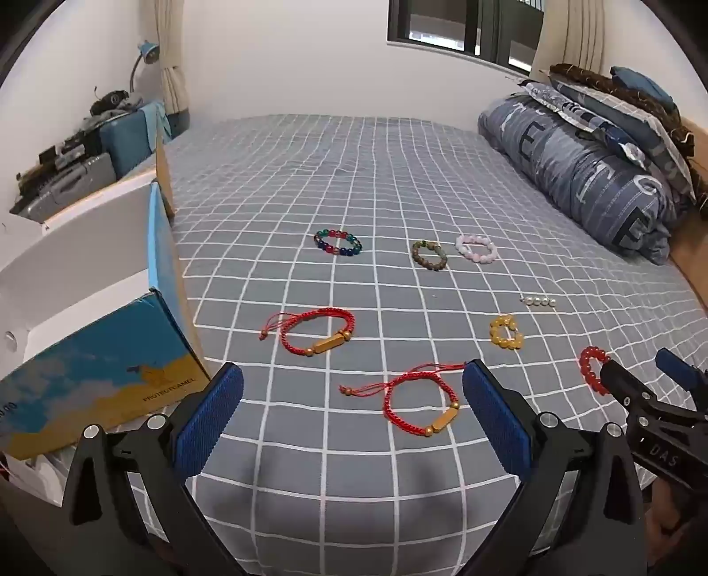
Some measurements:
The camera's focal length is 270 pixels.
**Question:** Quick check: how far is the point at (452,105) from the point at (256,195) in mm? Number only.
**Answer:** 1018

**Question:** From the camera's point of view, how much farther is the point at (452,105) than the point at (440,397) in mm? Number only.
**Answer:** 752

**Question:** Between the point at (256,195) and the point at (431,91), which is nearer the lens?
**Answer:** point at (256,195)

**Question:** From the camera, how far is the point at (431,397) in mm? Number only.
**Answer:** 210

